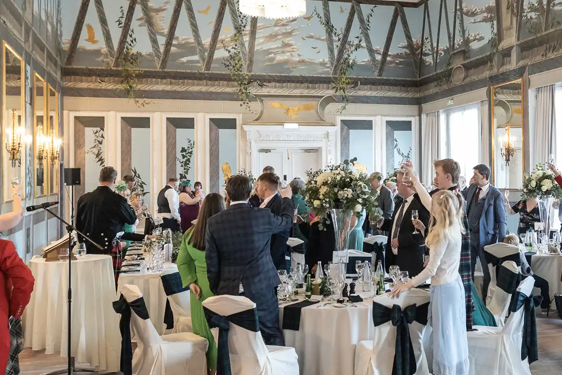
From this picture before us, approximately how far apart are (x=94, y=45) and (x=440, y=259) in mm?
11996

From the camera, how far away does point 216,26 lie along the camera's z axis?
1504 centimetres

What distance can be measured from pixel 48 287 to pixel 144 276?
919mm

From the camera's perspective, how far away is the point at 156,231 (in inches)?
315

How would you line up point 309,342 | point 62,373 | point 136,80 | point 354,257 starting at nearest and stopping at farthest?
point 309,342, point 62,373, point 354,257, point 136,80

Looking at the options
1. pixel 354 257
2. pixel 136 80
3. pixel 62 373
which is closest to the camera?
pixel 62 373

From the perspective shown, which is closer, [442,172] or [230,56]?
[442,172]

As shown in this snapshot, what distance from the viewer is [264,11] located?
11928 millimetres

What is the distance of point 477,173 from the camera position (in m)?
7.26

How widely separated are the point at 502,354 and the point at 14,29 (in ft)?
23.9

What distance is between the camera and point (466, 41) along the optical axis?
13216mm

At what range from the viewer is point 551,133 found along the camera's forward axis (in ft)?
34.0

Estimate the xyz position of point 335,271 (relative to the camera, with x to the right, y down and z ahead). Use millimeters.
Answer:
(430, 665, 5247)

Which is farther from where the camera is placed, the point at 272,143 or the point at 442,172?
the point at 272,143

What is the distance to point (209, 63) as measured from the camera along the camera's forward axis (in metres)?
15.1

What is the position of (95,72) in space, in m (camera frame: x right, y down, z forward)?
(-3.95, -2.47, 14.68)

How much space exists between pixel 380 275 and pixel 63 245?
3189 mm

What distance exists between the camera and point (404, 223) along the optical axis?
629 cm

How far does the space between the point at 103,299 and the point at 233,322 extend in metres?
2.32

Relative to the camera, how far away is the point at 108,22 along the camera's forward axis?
1468 cm

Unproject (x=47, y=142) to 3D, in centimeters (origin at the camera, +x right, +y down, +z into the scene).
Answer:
(-375, -74, 1122)

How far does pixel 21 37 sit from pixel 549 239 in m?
7.66

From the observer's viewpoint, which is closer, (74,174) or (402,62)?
(74,174)
